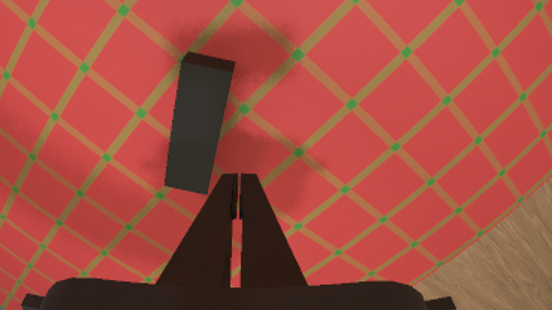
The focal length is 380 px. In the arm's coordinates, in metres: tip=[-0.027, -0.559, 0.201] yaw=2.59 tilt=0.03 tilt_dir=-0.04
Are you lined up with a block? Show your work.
Block: at (198, 120)
Spot straight below the gripper: (248, 82)
Error right in the image ≈ -0.033 m
Error up in the image ≈ -0.018 m
Image right, in the arm's axes = (cos(yaw), sin(yaw)) = (cos(2.59), sin(2.59)) = (-0.852, 0.524)
Image up, in the arm's axes = (-sin(yaw), cos(yaw)) = (-0.524, -0.852)
Move = error right · image right + error up · image up = -0.033 · (-0.852, 0.524) + (-0.018) · (-0.524, -0.852) = (0.038, -0.002) m
Goal = tip + move = (-0.027, -0.559) + (0.038, -0.002) = (0.011, -0.561) m
Length of the move = √(0.038² + (-0.002)²) = 0.038 m
Lined up (within 0.02 m)? 0.038 ≥ 0.02, so no
